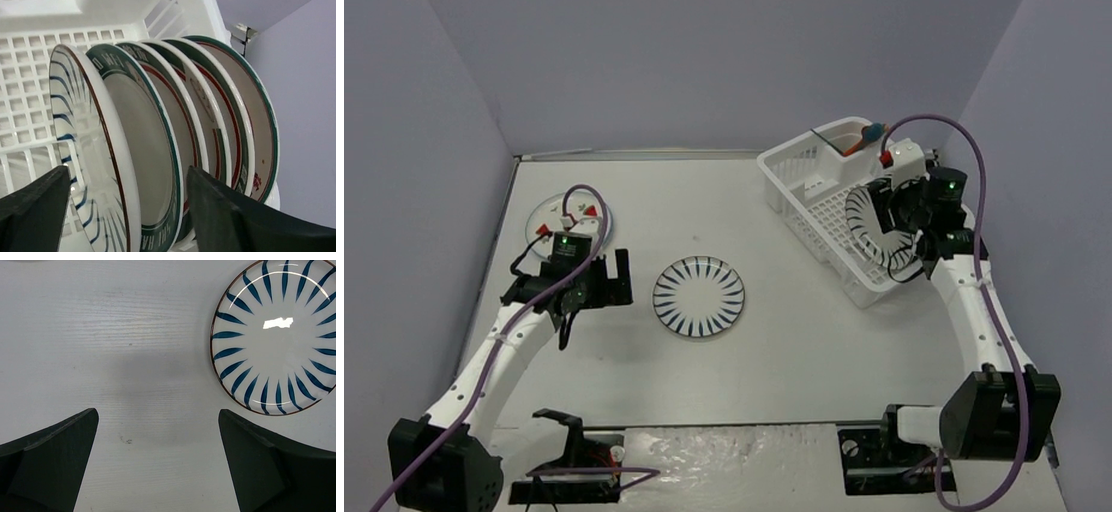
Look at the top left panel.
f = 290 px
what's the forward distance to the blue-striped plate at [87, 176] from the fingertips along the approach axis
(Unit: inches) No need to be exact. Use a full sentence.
The fingertips would draw even with the blue-striped plate at [87, 176] after a forward move of 3 in.
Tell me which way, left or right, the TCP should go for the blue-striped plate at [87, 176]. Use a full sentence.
The lateral correction needed for the blue-striped plate at [87, 176] is to the left.
